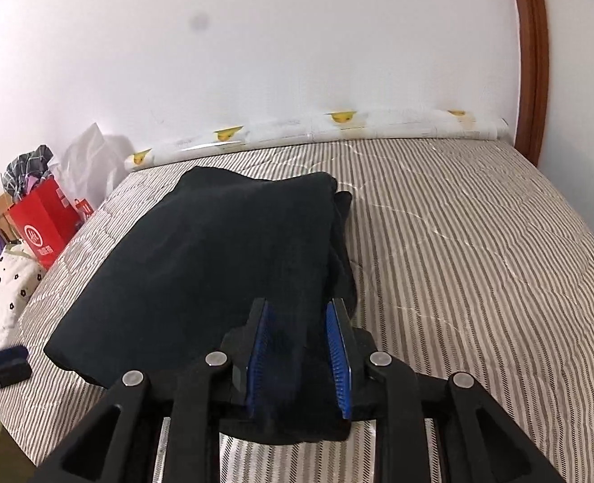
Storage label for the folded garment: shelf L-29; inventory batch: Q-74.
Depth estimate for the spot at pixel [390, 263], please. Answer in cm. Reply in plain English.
From where the picture was taken, the spot at pixel [390, 263] is about 26.9 cm away.
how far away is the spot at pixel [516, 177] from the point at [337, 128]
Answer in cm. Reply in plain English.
The distance from the point at [337, 128] to the spot at pixel [516, 177] is 35.1 cm.
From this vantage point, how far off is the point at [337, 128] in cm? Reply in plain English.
The scene depth at the point at [337, 128] is 51.2 cm.
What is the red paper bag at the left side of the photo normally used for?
Carrying purchased items
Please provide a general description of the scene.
A dark piece of fabric lies on a broad surface covered with striped material, with a pale wall behind it. Black gripper jaws with blue inner pads extend into view from the bottom, and several bags are gathered at the left side. A long, pale, plastic-like roll with yellow markings runs along the far edge of the surface.
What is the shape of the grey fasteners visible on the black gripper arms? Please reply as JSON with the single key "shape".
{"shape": "round"}
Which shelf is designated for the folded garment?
Shelf L-29
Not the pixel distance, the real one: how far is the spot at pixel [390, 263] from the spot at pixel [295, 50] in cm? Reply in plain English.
The distance from the spot at pixel [390, 263] to the spot at pixel [295, 50] is 46.3 cm.
